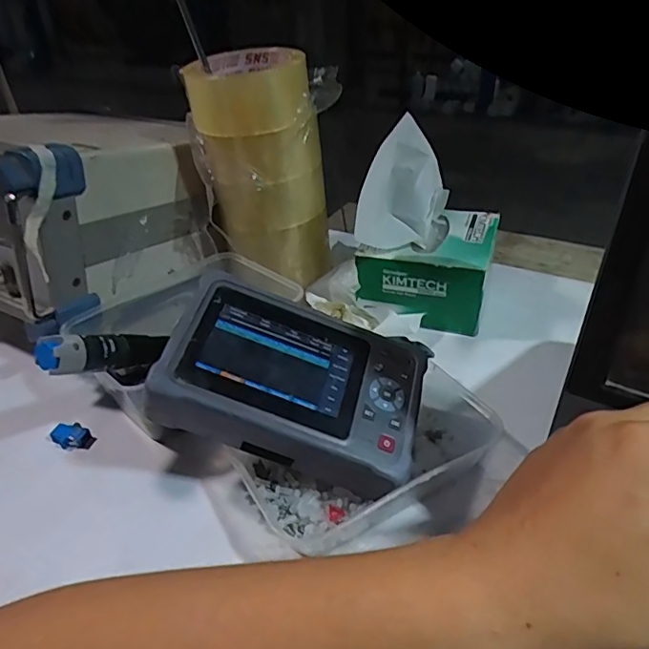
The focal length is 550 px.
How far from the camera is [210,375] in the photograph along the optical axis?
13.25 inches

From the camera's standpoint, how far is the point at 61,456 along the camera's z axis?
0.417 meters

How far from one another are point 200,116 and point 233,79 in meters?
0.044

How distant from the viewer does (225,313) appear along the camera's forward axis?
1.202 feet

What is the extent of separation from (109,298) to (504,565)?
38.5cm

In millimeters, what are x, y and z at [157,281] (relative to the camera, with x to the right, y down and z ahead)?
(-160, -41, 520)

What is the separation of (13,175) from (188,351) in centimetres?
18.1

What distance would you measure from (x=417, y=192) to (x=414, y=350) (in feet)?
0.544

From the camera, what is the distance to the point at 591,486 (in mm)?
199

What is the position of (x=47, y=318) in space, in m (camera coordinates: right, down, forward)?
(-0.220, -0.005, 0.432)

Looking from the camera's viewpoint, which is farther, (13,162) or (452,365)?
(452,365)

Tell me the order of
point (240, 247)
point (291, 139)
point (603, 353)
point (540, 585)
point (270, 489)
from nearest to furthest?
1. point (540, 585)
2. point (603, 353)
3. point (270, 489)
4. point (291, 139)
5. point (240, 247)

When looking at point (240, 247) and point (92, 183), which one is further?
point (240, 247)

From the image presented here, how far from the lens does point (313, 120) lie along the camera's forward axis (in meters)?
0.489

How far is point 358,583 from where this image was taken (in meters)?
0.212

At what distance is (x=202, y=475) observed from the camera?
396 millimetres

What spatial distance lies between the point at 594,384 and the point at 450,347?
0.230m

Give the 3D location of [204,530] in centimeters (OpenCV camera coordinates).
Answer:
(-8.0, 13.7, 36.2)

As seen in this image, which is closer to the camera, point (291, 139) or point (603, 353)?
point (603, 353)

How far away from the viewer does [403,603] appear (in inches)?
7.93

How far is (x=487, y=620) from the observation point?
0.195 m

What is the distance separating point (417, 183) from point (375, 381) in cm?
20.8

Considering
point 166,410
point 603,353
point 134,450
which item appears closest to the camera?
point 603,353
